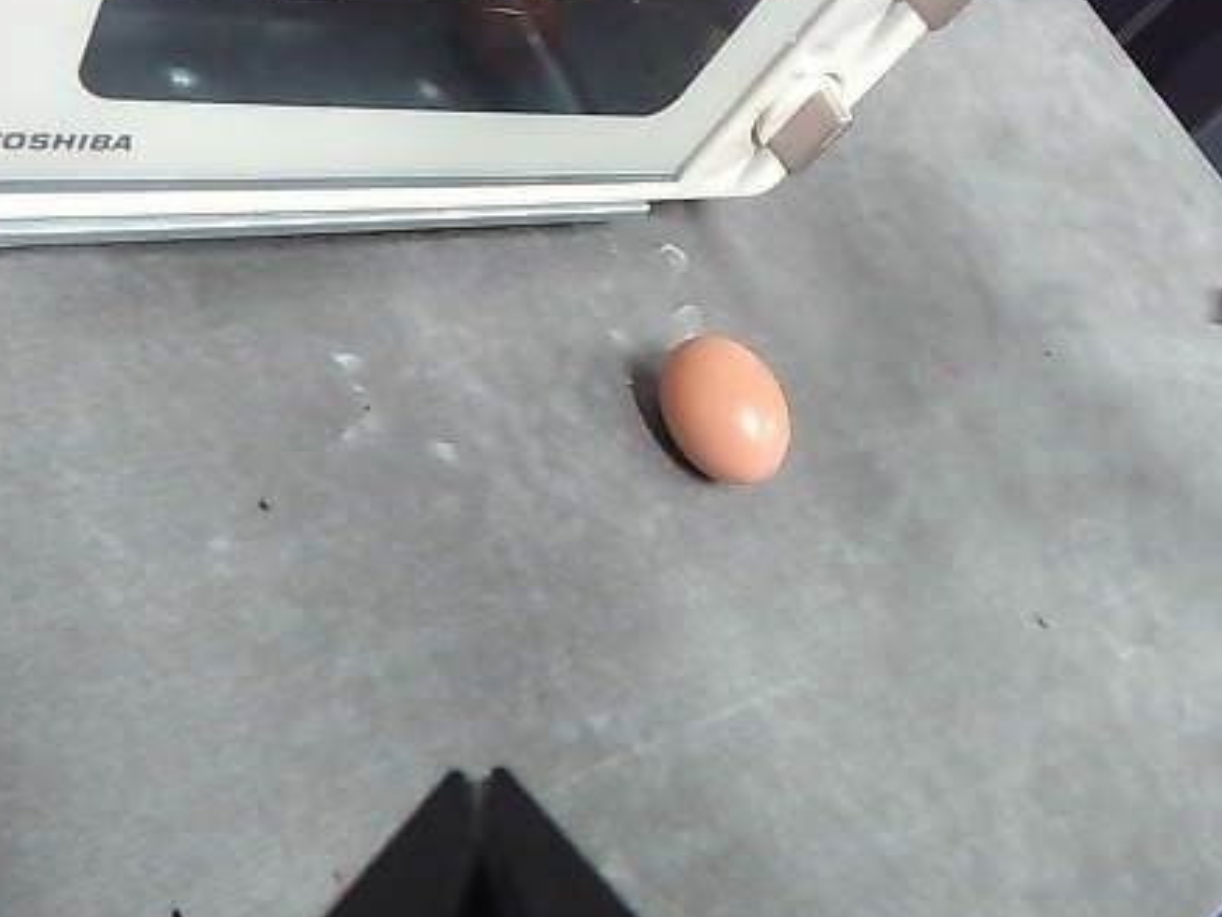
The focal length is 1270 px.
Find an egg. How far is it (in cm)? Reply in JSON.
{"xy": [724, 405], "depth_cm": 46.9}
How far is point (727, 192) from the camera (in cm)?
54.1
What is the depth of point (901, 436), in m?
0.565
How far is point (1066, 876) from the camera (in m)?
0.470
